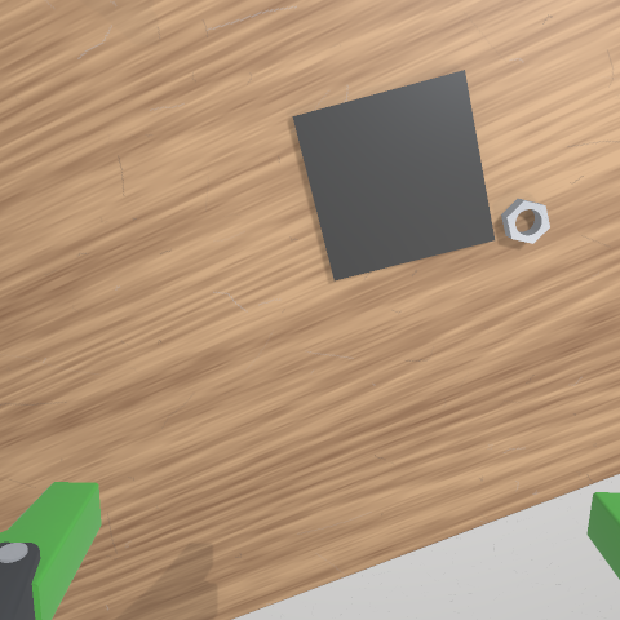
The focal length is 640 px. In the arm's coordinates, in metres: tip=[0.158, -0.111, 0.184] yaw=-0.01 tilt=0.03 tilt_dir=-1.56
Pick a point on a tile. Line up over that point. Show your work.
Tile: at (397, 176)
Where the gripper would land: (319, 271)
Gap right in the picture: about 0.036 m
Gap up in the picture: about 0.049 m
Picture right, in the arm's axes = (cos(yaw), sin(yaw)) = (cos(-0.01), sin(-0.01)) = (1.000, -0.010)
Picture up, in the arm's axes = (-sin(yaw), cos(yaw)) = (0.010, 1.000)
Move = gap right * picture right + gap up * picture up = 0.036 * (1.000, -0.010) + 0.049 * (0.010, 1.000) = (0.036, 0.049) m
Target = tip + move = (0.158, -0.111) + (0.036, 0.049) = (0.194, -0.062) m
Distance to move = sqrt(0.036^2 + 0.049^2) = 0.061 m
Lined up before moving (within 0.02 m)? 0.061 >= 0.02, so no
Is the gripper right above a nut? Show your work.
Nut: at (536, 227)
Where the gripper would land: (319, 271)
Gap right in the picture: about 0.107 m
Gap up in the picture: about 0.026 m
Picture right, in the arm's axes = (cos(yaw), sin(yaw)) = (cos(-0.01), sin(-0.01)) = (1.000, -0.010)
Picture up, in the arm's axes = (-sin(yaw), cos(yaw)) = (0.010, 1.000)
Move = gap right * picture right + gap up * picture up = 0.107 * (1.000, -0.010) + 0.026 * (0.010, 1.000) = (0.107, 0.025) m
Target = tip + move = (0.158, -0.111) + (0.107, 0.025) = (0.265, -0.086) m
Distance to move = sqrt(0.107^2 + 0.025^2) = 0.110 m
Lined up (within 0.02 m)? 0.110 >= 0.02, so no
